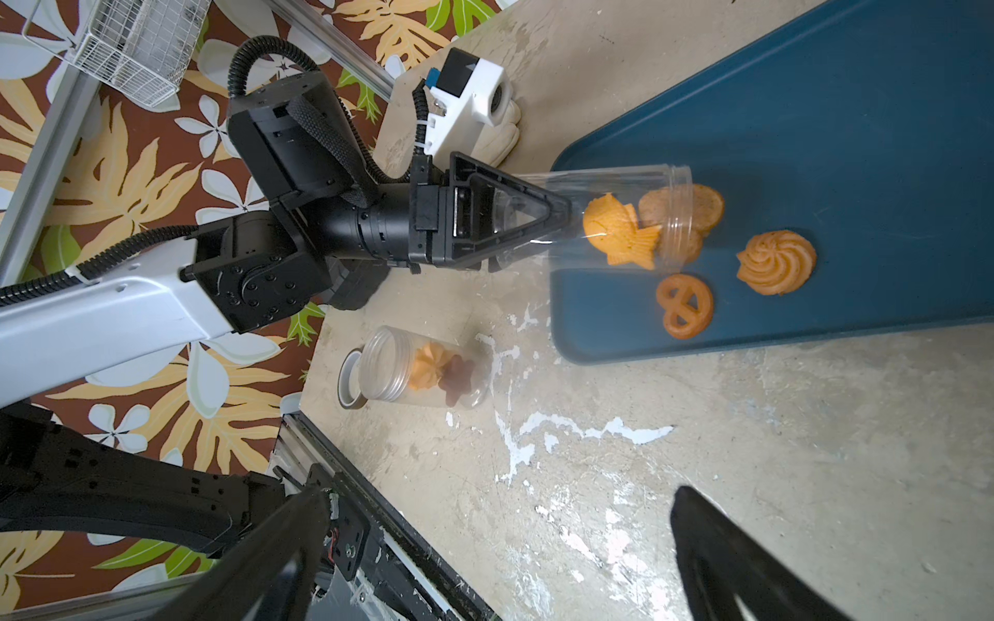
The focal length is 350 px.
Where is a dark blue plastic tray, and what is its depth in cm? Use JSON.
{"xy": [861, 134], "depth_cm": 22.3}
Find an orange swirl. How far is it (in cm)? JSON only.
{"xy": [776, 262], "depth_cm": 22.6}
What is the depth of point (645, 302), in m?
0.290
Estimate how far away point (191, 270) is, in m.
0.228
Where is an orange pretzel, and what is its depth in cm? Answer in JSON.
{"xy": [684, 305], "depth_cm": 26.4}
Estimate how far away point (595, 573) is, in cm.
27.0
